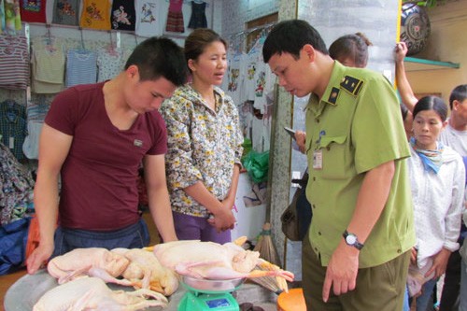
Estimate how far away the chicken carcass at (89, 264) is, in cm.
130.6
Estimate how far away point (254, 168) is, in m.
3.908
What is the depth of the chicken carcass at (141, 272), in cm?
132.0
